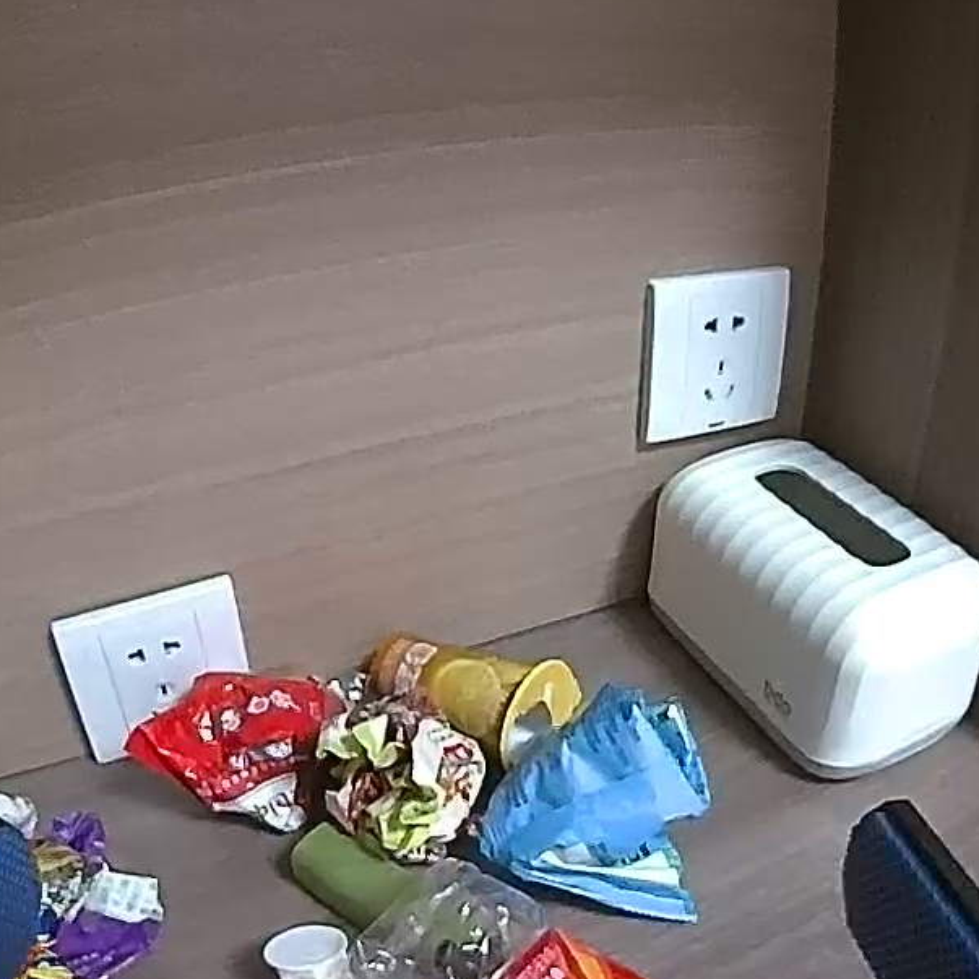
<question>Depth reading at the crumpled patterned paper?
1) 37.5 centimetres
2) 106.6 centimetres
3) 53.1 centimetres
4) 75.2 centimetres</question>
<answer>1</answer>
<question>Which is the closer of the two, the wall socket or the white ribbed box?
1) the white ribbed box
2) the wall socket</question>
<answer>1</answer>
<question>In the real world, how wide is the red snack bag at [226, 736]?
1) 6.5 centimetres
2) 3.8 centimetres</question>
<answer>1</answer>
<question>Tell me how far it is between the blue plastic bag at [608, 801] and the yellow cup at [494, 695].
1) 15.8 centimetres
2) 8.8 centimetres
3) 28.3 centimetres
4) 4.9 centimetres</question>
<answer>2</answer>
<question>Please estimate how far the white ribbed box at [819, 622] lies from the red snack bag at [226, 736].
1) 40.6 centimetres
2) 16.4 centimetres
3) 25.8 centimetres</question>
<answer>3</answer>
